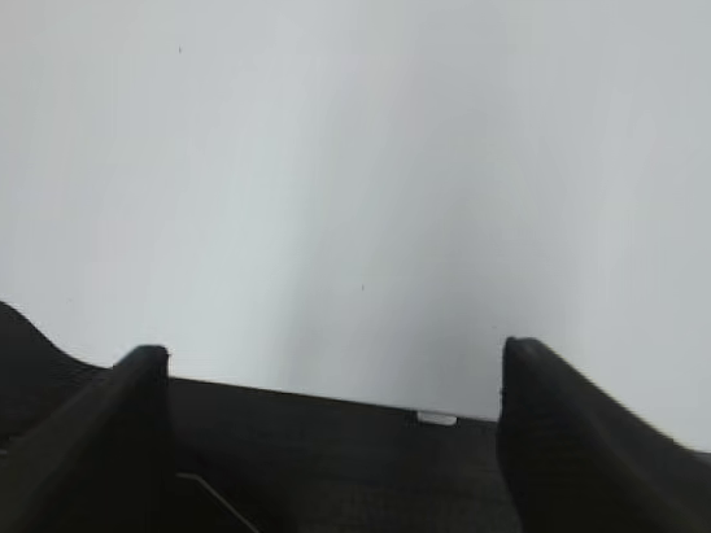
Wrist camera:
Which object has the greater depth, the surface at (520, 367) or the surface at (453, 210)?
The surface at (453, 210)

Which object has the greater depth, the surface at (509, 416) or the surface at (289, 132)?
The surface at (289, 132)

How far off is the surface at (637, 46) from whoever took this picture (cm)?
32.1 centimeters

